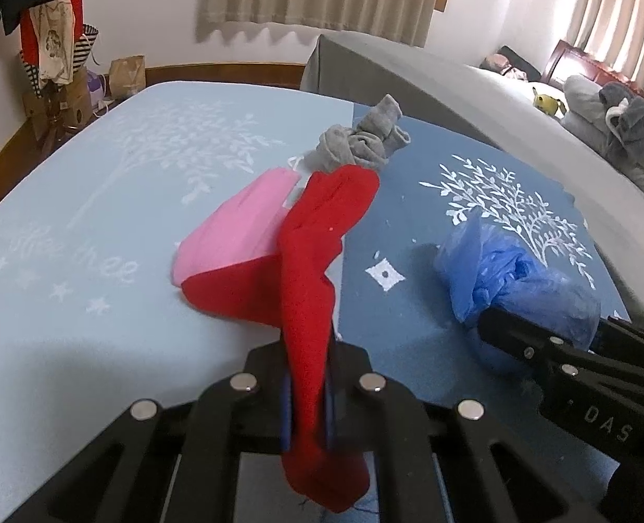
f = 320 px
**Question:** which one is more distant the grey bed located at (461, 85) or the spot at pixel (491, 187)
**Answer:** The grey bed located at (461, 85).

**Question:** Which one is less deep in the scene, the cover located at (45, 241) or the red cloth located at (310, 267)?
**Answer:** The red cloth.

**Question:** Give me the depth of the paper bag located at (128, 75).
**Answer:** 1356 millimetres.

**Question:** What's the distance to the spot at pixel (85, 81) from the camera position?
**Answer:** 1113 millimetres.

